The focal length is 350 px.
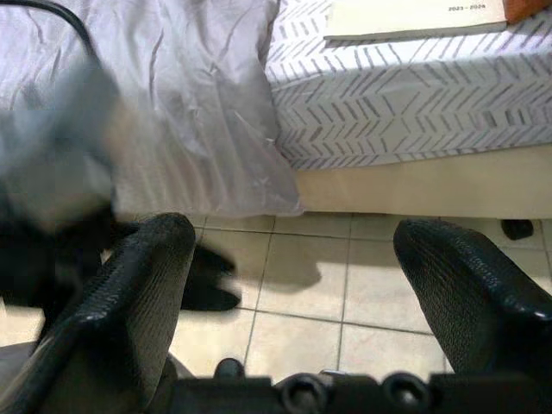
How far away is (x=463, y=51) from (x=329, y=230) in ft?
1.587

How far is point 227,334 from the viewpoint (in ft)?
2.507

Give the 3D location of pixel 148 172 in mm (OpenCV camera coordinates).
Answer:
(-248, -59, 671)

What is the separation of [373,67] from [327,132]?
0.392ft

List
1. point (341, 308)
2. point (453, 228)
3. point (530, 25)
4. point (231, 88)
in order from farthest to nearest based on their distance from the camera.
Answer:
point (341, 308) > point (231, 88) > point (530, 25) > point (453, 228)

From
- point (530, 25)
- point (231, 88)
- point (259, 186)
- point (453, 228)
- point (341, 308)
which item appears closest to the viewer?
point (453, 228)

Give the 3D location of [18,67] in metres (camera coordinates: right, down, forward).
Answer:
(-0.423, -0.222, 0.565)

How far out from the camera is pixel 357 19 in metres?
0.445

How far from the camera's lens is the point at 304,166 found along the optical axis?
59.5 cm

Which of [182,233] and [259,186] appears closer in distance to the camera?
[182,233]

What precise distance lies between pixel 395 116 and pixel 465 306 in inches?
17.60

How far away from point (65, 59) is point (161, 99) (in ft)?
0.536

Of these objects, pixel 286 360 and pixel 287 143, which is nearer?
pixel 287 143

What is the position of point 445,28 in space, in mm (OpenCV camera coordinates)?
(197, -205, 403)

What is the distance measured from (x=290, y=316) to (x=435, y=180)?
1.316ft

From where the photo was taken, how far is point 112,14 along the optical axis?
0.519 m

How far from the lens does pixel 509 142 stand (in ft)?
1.589

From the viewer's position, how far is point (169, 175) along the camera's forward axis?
677 millimetres

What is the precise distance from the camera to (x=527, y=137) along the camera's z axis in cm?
47.2

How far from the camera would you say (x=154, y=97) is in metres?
0.535

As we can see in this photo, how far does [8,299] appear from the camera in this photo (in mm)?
158

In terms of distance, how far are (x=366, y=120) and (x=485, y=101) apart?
147mm

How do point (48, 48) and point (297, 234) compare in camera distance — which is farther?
point (297, 234)
